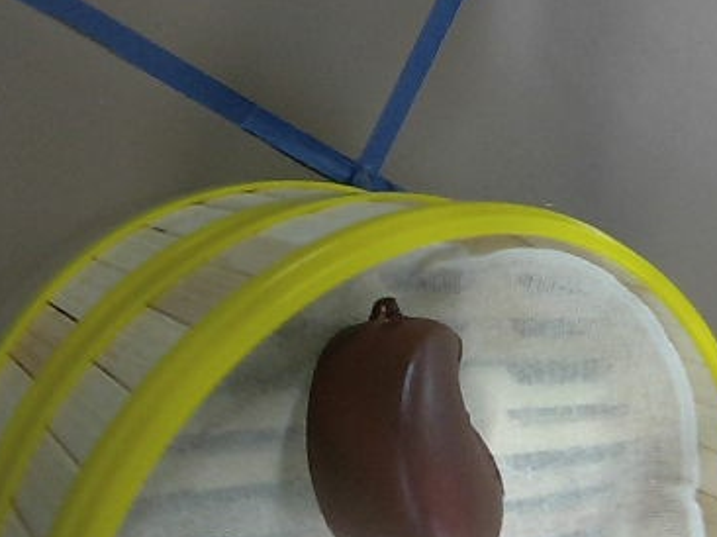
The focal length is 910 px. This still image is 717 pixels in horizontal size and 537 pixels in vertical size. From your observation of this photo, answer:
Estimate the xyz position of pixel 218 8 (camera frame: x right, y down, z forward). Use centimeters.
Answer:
(-4.7, -8.7, 30.5)

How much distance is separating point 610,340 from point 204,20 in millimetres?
170

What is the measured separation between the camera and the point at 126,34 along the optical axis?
29.1cm

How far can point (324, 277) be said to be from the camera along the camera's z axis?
0.659 ft

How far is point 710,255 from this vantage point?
44.1 centimetres

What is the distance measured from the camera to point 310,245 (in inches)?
8.20

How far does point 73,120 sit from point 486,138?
0.160m

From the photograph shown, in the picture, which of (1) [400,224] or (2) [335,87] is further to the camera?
(2) [335,87]

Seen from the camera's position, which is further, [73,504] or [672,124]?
[672,124]

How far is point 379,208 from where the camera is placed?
232 millimetres

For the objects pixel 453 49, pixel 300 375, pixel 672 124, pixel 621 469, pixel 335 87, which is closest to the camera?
pixel 300 375

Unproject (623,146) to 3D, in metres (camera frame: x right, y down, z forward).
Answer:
(0.121, -0.056, 0.403)

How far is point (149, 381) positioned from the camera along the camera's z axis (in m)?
0.192

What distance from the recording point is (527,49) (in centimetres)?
37.0

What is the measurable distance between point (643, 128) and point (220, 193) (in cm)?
21.0

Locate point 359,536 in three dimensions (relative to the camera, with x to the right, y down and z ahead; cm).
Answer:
(0.0, 6.7, 23.0)

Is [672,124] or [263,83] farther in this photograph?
[672,124]

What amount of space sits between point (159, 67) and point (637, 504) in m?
0.215

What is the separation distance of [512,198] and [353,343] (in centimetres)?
16.5

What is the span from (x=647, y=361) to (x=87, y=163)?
0.188m

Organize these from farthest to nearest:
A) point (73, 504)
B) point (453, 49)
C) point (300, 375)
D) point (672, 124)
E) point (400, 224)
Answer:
point (672, 124) > point (453, 49) > point (300, 375) > point (400, 224) > point (73, 504)

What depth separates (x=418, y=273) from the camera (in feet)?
0.797

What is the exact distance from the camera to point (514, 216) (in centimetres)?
22.6
